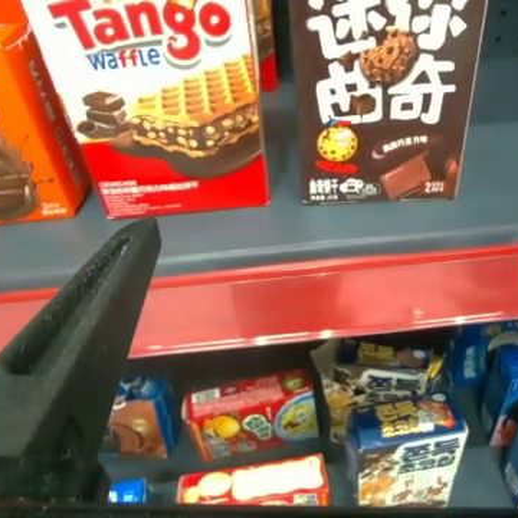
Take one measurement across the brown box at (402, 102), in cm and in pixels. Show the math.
Physical span: about 8.6 cm
Opposite edges: (297, 102), (471, 102)
Apparent span = 471 - 297 = 174 px
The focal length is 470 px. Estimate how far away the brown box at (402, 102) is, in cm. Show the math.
Distance = focal length * physical span / apparent span = 470 * 8.6 / 174 = 23.2 cm
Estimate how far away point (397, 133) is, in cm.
24.0
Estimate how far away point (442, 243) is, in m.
0.237
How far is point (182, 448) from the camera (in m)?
0.573
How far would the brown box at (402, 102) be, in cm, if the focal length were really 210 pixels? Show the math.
Distance = focal length * physical span / apparent span = 210 * 8.6 / 174 = 10.4 cm
